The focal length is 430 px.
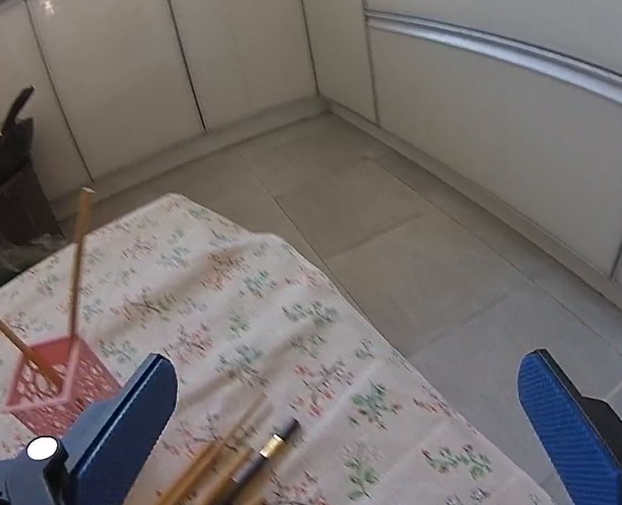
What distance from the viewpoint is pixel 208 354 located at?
1.311 feet

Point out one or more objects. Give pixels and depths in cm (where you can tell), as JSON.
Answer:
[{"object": "small pink lattice basket", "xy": [56, 382]}, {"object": "floral tablecloth", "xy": [356, 404], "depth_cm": 32.8}]

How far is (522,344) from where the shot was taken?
623mm

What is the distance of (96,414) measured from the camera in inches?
3.25

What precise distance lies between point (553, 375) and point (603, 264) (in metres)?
0.64

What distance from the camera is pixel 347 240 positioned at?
91.0cm

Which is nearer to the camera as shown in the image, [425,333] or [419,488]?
[419,488]

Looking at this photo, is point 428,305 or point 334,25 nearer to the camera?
point 428,305

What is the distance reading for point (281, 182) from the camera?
1.15 meters

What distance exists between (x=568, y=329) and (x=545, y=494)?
1.493ft

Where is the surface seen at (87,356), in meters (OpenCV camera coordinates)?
(-0.189, 0.087, 0.315)

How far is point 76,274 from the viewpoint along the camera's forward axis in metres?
0.29

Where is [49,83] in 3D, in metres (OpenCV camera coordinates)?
(-0.770, -0.477, 0.989)

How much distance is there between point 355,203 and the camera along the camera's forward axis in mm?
1010

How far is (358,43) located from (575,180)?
0.68 metres

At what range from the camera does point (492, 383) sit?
585 mm

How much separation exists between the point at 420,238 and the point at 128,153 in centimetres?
93.1

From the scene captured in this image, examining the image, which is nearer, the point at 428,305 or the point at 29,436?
the point at 29,436
